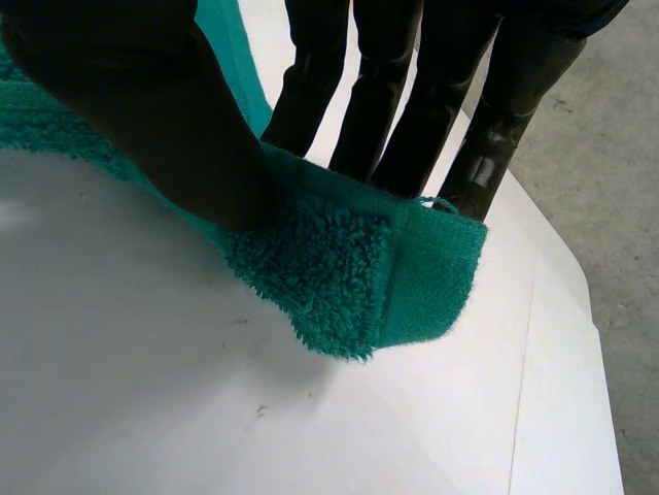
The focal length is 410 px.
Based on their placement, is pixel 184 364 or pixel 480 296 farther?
pixel 480 296

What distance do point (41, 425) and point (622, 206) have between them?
699 mm

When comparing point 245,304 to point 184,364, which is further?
point 245,304

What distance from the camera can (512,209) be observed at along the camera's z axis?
0.51 m

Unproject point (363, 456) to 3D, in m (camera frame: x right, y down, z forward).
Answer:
(0.016, 0.087, 0.165)

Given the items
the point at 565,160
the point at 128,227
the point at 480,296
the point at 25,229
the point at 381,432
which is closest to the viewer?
the point at 25,229

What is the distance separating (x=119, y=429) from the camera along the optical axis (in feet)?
0.38

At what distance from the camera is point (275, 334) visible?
16.7 centimetres

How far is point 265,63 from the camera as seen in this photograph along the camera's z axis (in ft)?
0.91

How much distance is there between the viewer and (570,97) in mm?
558

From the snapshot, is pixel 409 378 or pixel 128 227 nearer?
pixel 128 227

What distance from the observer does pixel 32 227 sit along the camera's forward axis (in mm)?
126

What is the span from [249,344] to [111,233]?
0.211ft

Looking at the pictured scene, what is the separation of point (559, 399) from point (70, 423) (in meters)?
0.34

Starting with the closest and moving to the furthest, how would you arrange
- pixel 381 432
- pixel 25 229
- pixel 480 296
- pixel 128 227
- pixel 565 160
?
pixel 25 229, pixel 128 227, pixel 381 432, pixel 480 296, pixel 565 160

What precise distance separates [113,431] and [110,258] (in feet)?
0.18

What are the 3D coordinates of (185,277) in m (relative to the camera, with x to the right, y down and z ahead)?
(-0.053, 0.013, 0.153)

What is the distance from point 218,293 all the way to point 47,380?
2.48 inches

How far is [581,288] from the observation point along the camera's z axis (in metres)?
0.56

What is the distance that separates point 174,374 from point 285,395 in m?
0.04

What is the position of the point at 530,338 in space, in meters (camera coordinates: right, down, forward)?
(0.172, 0.079, 0.339)

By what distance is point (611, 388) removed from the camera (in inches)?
27.17

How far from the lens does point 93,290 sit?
0.13m
